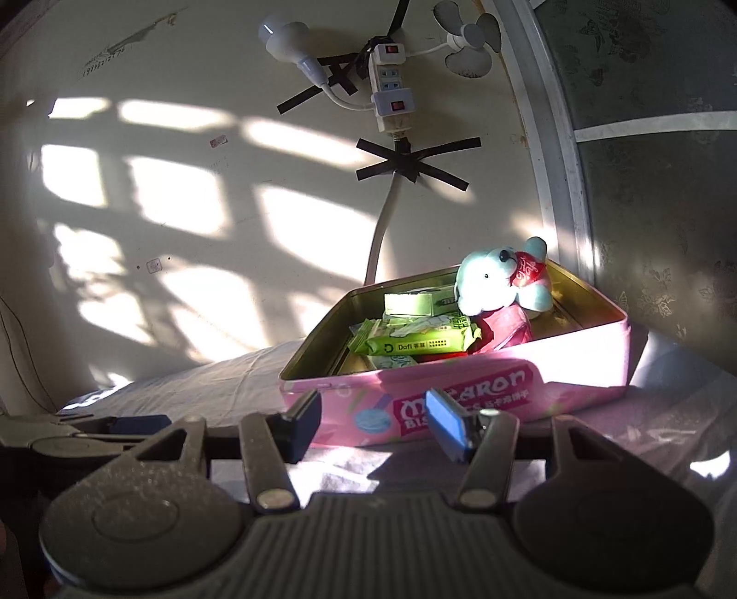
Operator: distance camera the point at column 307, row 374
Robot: Approximately 35.1 cm
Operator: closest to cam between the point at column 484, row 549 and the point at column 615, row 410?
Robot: The point at column 484, row 549
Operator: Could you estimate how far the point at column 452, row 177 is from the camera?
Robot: Approximately 56.0 cm
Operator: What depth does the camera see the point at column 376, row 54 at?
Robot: Approximately 42.1 cm
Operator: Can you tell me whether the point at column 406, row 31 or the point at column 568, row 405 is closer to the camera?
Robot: The point at column 568, row 405
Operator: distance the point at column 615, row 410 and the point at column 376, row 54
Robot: Approximately 56.3 cm
